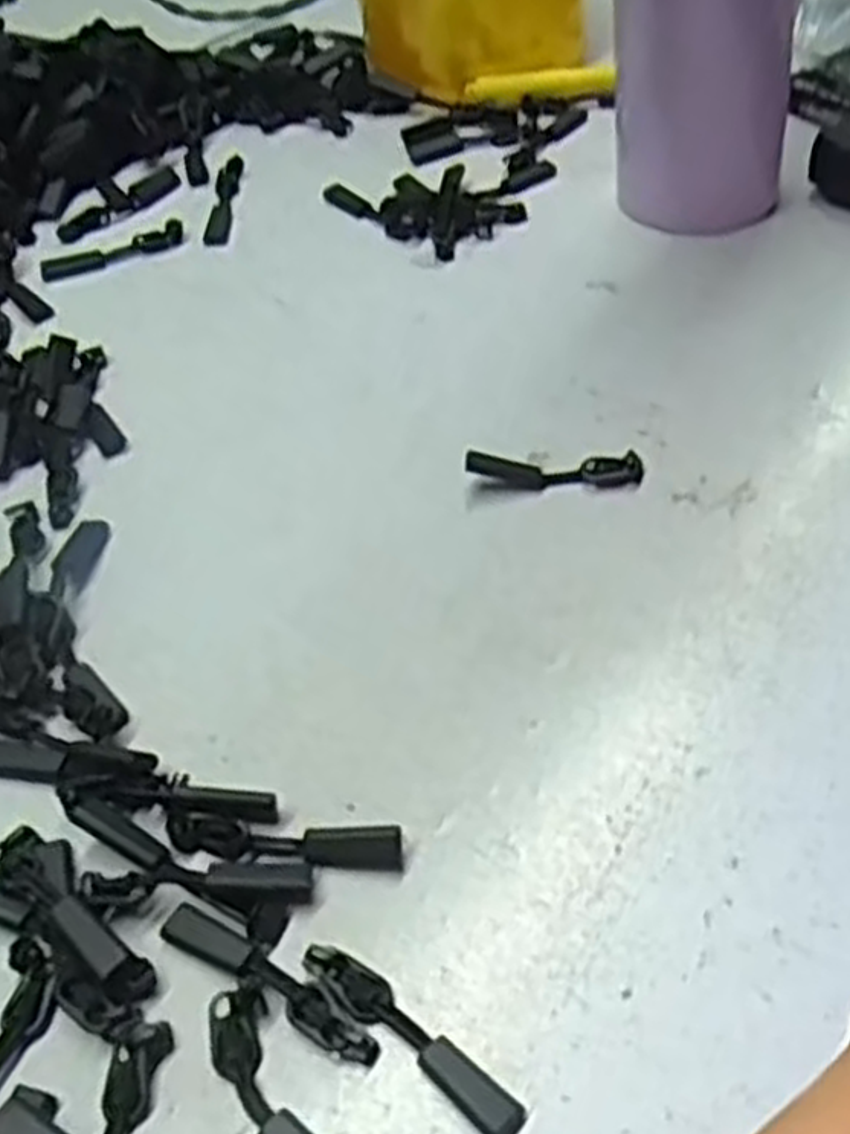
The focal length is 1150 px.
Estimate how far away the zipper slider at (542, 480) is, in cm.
35.3
